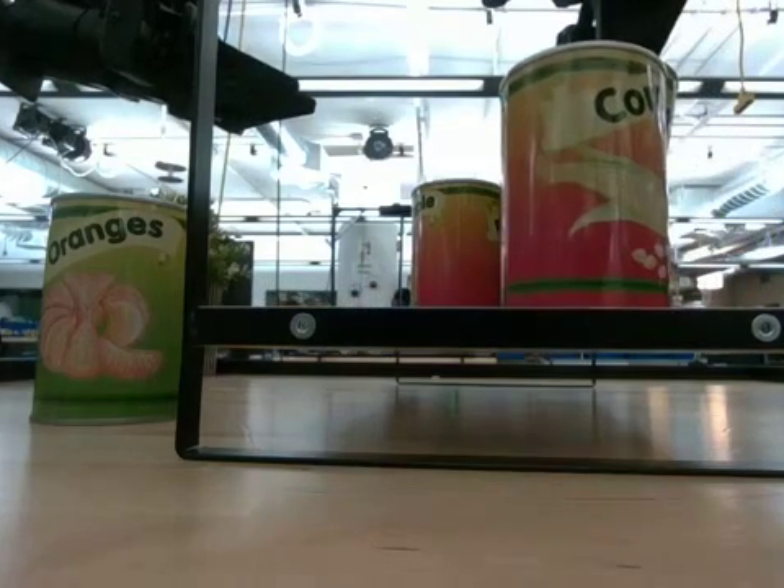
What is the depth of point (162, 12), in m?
0.336
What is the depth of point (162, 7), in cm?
33.8
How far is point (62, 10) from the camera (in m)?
0.371
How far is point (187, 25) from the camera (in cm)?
33.6
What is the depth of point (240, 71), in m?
0.360
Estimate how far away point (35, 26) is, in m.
0.368
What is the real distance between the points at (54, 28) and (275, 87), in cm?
15.8
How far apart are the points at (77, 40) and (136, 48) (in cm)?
10.4
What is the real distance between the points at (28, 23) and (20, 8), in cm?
1.3
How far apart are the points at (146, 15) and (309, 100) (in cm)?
13.5
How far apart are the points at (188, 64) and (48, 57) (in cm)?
11.9
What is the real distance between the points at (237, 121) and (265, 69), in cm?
8.1
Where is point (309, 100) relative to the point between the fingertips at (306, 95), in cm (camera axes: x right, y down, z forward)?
-0.3, -0.5, 2.4
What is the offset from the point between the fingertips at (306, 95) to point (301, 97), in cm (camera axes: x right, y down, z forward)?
-1.0, -0.8, 2.4
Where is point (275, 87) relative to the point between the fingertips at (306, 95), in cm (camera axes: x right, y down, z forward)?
-1.4, 0.6, -3.1
